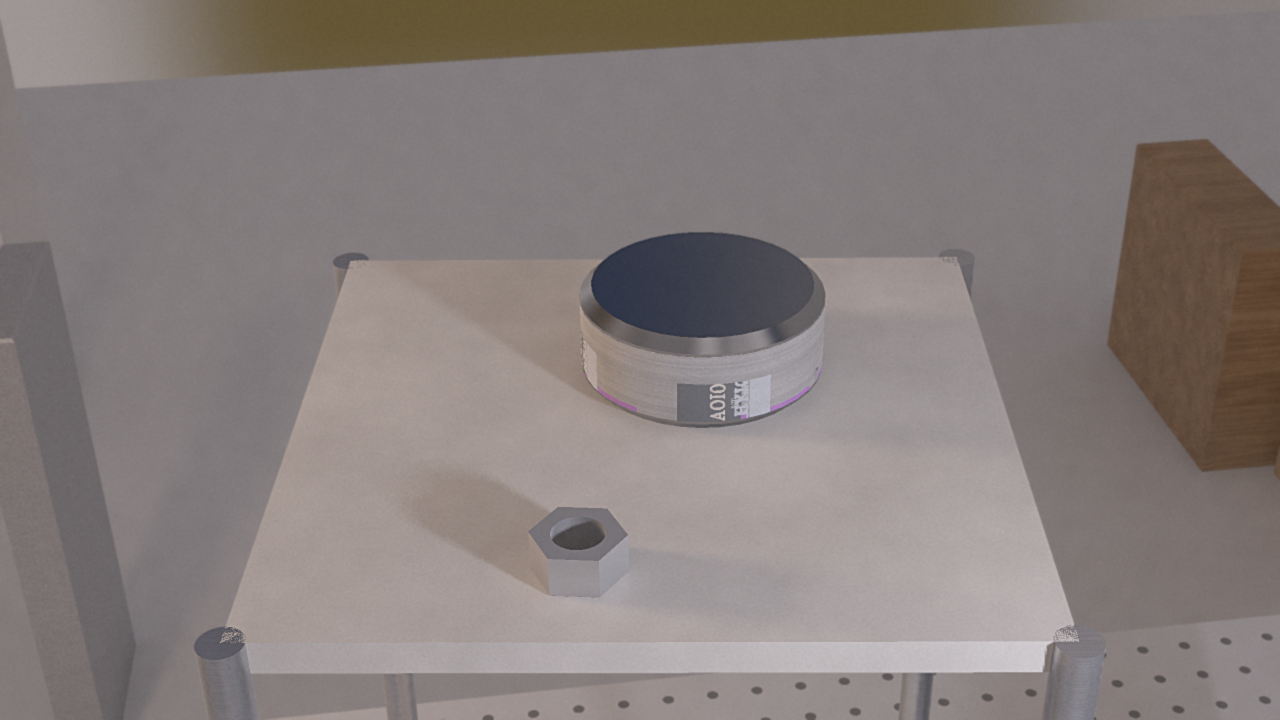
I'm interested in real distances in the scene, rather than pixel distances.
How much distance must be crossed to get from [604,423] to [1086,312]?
131.02 inches

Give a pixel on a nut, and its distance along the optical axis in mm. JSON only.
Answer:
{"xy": [578, 551], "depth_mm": 490}

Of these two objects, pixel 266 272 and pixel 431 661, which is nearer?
pixel 431 661

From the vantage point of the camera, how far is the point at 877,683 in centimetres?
133.9

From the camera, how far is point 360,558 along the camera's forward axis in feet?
1.677

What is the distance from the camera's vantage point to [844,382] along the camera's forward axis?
594mm

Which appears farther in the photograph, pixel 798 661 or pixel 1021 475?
pixel 1021 475

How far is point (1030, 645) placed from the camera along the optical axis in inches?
18.72

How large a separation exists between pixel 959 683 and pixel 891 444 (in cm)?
82.8

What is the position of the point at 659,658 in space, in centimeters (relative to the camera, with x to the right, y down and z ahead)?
(0.6, 8.4, 48.0)

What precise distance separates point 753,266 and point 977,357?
0.289 feet

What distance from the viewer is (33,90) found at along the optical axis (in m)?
4.957

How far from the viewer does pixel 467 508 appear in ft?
1.747

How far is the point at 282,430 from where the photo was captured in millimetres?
3380

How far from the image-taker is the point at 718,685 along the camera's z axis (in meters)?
1.340

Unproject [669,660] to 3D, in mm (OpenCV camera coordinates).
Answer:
(8, 85, 480)

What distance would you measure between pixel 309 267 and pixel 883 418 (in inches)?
138.53

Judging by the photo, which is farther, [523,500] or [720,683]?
[720,683]
